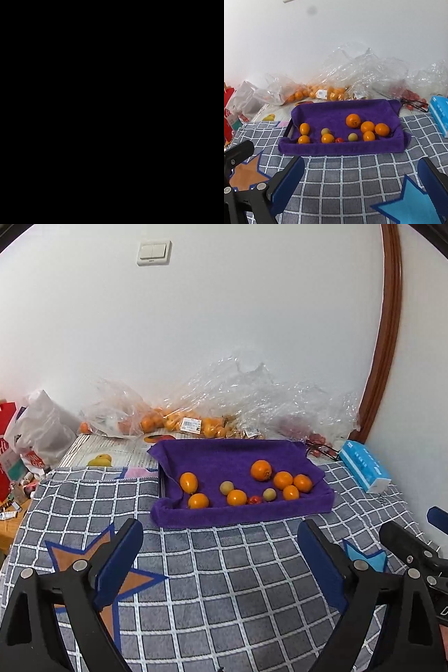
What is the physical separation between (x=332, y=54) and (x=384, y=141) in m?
0.375

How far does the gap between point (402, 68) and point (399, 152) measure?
0.261 metres

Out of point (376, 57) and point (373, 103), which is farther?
point (376, 57)

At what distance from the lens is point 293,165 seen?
3.70 inches

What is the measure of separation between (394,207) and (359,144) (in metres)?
0.170

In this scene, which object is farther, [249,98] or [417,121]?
[249,98]

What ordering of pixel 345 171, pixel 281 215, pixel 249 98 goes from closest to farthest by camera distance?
1. pixel 281 215
2. pixel 345 171
3. pixel 249 98

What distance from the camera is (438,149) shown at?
28.2 cm

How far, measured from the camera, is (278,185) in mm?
71

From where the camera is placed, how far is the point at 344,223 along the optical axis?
19.6 centimetres

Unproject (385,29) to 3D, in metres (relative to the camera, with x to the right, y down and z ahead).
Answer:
(0.191, -0.351, 0.483)

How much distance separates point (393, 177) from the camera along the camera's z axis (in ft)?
0.865

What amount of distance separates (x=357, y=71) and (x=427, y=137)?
0.362m

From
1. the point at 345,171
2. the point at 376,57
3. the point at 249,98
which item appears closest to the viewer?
the point at 345,171

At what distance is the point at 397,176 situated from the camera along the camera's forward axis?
0.863 feet

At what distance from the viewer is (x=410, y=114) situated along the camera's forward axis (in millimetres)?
443

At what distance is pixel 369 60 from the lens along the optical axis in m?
0.530

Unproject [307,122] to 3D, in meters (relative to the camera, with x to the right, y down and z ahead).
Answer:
(-0.096, 0.035, 0.470)

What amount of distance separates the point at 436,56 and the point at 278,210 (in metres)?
0.723

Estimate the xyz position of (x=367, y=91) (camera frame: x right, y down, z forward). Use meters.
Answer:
(0.117, -0.078, 0.514)

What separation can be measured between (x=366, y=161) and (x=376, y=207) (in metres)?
0.122

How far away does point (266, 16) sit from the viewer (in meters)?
0.519

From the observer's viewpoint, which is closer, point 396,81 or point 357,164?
point 357,164
